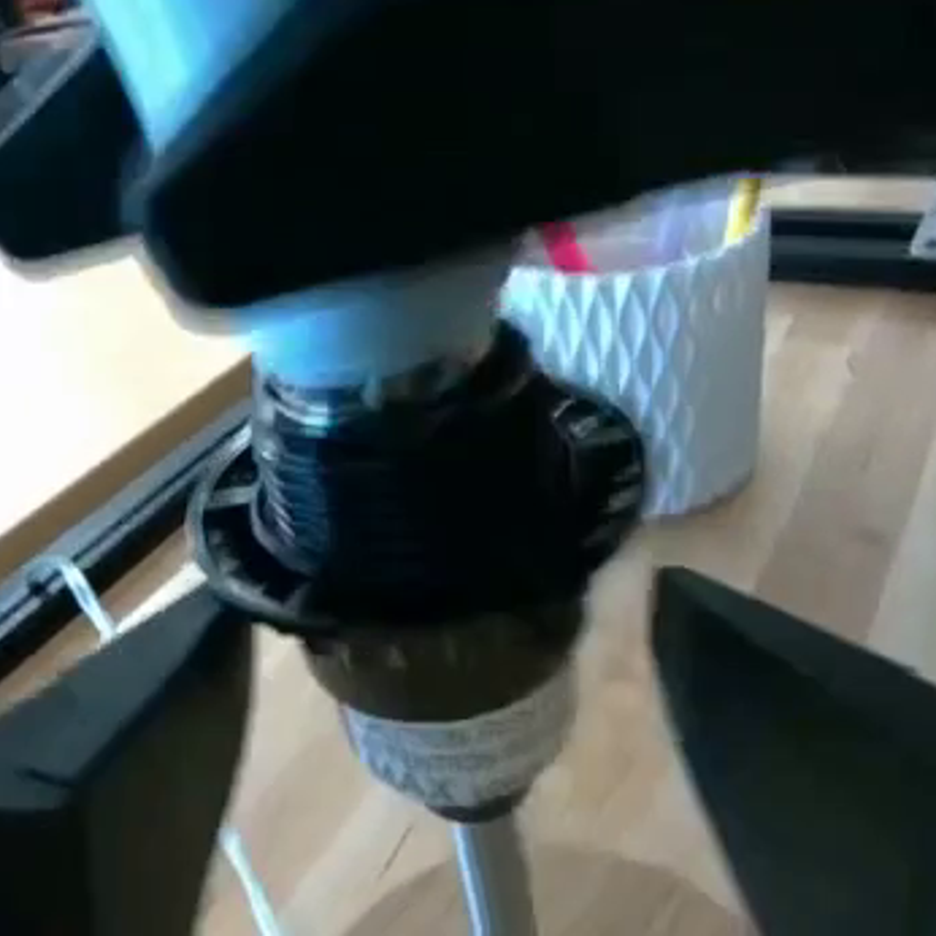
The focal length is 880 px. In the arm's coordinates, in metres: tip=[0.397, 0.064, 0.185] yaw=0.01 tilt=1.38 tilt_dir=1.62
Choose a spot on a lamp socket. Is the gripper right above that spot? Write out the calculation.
Lamp socket: at (420, 490)
Going straight down, the gripper lands at: (468, 608)
Gap right in the image ≈ -0.002 m
Gap up in the image ≈ -0.007 m, ignoring height (the point only appears above the landing spot because of the viewpoint)
Image right, in the arm's axes = (cos(yaw), sin(yaw)) = (cos(0.01), sin(0.01)) = (1.000, 0.010)
Image up, in the arm's axes = (-sin(yaw), cos(yaw)) = (-0.010, 1.000)
Move = gap right * image right + gap up * image up = -0.002 * (1.000, 0.010) + (-0.007) * (-0.010, 1.000) = (-0.002, -0.007) m
Target = tip + move = (0.397, 0.064) + (-0.002, -0.007) = (0.395, 0.057) m
Length of the move = sqrt((-0.002)^2 + (-0.007)^2) = 0.007 m
Lined up (within 0.02 m)? 0.007 < 0.02, so yes
